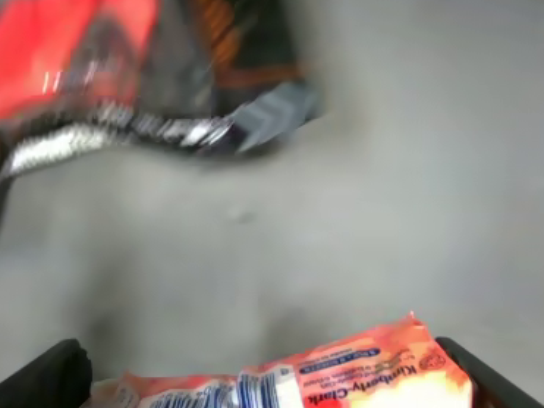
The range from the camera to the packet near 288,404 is 2.9 inches.
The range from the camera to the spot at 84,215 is 6.2 inches.
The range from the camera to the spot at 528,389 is 7.4 inches.
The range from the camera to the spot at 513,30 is 6.7 inches.
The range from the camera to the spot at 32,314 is 6.3 inches.
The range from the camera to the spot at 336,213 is 6.8 inches.
